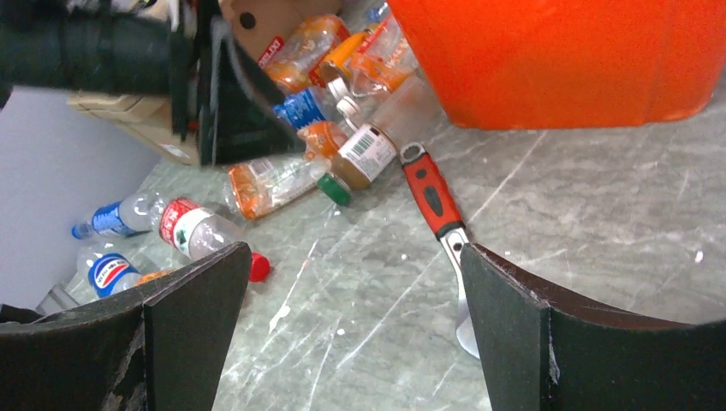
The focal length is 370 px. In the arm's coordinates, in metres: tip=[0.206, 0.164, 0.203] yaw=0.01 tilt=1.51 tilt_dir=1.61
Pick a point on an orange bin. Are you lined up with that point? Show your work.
Orange bin: pixel (535, 63)
Where the gripper would land, going straight down: (480, 360)
Gap right in the image: about 0.104 m
Gap up in the image: about 0.197 m
Image right, in the arm's axes = (cos(yaw), sin(yaw)) = (cos(0.01), sin(0.01)) = (1.000, 0.010)
Image up, in the arm's axes = (-sin(yaw), cos(yaw)) = (-0.010, 1.000)
Move = gap right * image right + gap up * image up = 0.104 * (1.000, 0.010) + 0.197 * (-0.010, 1.000) = (0.102, 0.198) m
New position = tip + move = (0.206, 0.164) + (0.102, 0.198) = (0.308, 0.362) m
Distance to move = sqrt(0.102^2 + 0.198^2) = 0.223 m
Lined up (within 0.02 m)? 0.223 >= 0.02, so no
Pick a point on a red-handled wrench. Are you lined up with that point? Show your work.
Red-handled wrench: pixel (427, 183)
Where the gripper would land, going straight down: (480, 360)
Gap right in the image: about -0.020 m
Gap up in the image: about 0.173 m
Image right, in the arm's axes = (cos(yaw), sin(yaw)) = (cos(0.01), sin(0.01)) = (1.000, 0.010)
Image up, in the arm's axes = (-sin(yaw), cos(yaw)) = (-0.010, 1.000)
Move = gap right * image right + gap up * image up = -0.020 * (1.000, 0.010) + 0.173 * (-0.010, 1.000) = (-0.022, 0.173) m
New position = tip + move = (0.206, 0.164) + (-0.022, 0.173) = (0.184, 0.337) m
Distance to move = sqrt((-0.022)^2 + 0.173^2) = 0.174 m
Lined up (within 0.02 m)? 0.174 >= 0.02, so no
